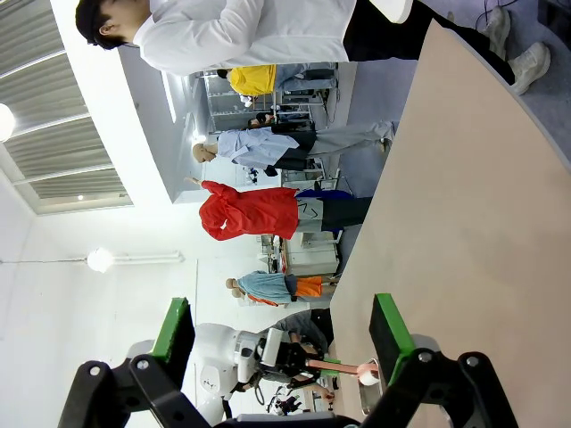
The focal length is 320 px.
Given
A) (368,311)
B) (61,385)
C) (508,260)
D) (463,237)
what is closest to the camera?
(508,260)

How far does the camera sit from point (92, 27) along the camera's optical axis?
32.27 inches

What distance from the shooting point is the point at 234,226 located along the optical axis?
2748mm

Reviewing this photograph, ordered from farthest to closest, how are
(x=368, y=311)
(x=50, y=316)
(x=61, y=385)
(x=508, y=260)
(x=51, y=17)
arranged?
1. (x=50, y=316)
2. (x=61, y=385)
3. (x=51, y=17)
4. (x=368, y=311)
5. (x=508, y=260)

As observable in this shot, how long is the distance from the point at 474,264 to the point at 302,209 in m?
2.28

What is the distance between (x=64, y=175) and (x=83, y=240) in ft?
4.22

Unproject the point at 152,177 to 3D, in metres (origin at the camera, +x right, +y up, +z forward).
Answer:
(-1.671, 0.511, 3.779)

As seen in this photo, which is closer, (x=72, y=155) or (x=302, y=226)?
(x=302, y=226)

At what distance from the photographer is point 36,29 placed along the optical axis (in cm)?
218.2

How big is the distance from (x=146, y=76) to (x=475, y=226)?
3.55 m

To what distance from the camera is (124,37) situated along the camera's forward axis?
89.8 cm

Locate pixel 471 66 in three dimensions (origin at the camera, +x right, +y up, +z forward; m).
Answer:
(0.231, 0.190, 0.326)

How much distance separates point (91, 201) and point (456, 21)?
500.4 centimetres

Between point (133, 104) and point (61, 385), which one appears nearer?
point (133, 104)

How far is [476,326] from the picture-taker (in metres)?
0.36

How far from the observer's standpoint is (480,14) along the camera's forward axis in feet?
3.84

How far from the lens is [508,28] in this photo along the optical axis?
101.0 centimetres

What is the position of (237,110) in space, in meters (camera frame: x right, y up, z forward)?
(-0.821, 1.849, 5.248)

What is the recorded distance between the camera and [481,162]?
34.1 cm

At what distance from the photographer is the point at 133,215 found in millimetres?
4426

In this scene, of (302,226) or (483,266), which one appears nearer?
(483,266)

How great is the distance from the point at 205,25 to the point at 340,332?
1123 millimetres

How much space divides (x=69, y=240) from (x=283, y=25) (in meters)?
5.29
